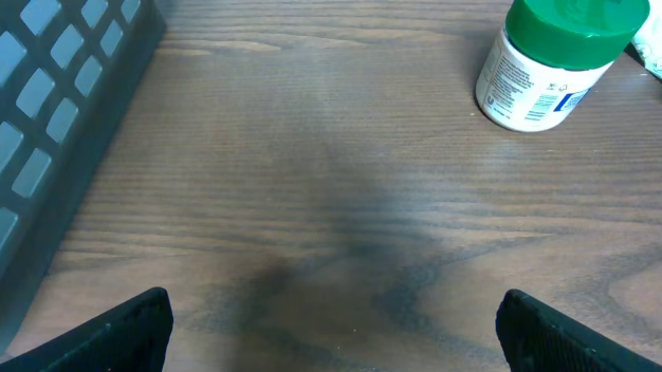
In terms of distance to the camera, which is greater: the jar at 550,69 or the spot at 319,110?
the spot at 319,110
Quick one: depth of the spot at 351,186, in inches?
9.1 inches
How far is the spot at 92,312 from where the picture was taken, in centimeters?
19.7 centimeters
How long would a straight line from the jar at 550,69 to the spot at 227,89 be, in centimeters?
22.4 centimeters
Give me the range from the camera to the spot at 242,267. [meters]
0.207 meters
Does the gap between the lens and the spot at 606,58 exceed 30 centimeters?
nope
